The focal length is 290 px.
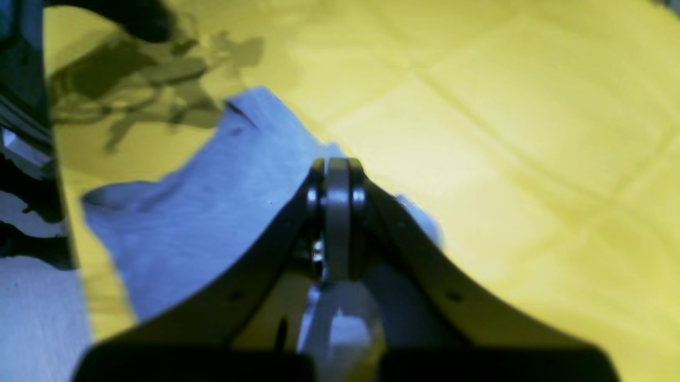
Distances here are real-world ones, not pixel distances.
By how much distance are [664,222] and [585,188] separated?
0.240 ft

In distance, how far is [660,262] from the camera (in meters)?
0.254

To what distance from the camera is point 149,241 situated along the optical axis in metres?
0.273

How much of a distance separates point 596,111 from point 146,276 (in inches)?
19.27

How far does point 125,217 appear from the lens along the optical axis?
0.934 ft

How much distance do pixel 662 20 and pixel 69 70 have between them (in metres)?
0.769

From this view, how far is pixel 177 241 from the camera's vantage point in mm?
272

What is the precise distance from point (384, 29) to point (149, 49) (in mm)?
311

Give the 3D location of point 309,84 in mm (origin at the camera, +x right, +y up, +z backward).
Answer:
(-37, 128, -349)

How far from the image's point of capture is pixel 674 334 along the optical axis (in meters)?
0.229

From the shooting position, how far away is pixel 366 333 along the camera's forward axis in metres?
0.238

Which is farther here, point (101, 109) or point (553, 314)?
point (101, 109)

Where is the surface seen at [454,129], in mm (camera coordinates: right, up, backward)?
(124, 67, -317)

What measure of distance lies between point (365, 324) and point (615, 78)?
39.8cm

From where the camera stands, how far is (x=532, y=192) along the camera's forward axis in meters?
0.285

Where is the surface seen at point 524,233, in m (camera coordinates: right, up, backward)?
(0.170, -0.039, -0.268)

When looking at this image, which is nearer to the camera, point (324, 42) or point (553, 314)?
point (553, 314)

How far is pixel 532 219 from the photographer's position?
27.3 centimetres

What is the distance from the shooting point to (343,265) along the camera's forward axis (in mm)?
97

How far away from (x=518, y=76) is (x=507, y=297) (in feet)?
0.841
